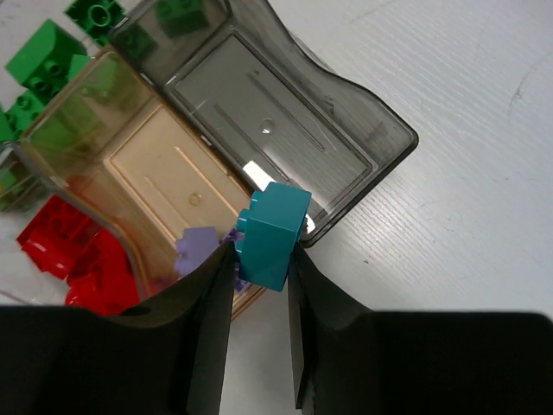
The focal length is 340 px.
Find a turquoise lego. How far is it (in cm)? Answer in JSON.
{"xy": [271, 225], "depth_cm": 12.4}
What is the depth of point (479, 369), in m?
0.030
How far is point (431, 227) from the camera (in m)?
0.223
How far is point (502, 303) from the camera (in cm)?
21.5
